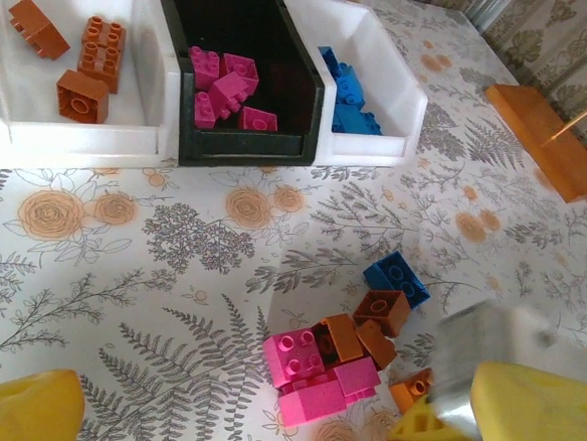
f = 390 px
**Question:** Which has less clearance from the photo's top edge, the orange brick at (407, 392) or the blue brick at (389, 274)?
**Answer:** The blue brick.

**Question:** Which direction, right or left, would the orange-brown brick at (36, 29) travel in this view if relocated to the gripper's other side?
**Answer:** Right.

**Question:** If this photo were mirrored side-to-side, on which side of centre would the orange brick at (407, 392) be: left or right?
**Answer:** Left.

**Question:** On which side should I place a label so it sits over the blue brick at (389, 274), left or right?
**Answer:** Right.

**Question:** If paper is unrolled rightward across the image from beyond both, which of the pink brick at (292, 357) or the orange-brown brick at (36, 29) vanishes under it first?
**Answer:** The orange-brown brick.

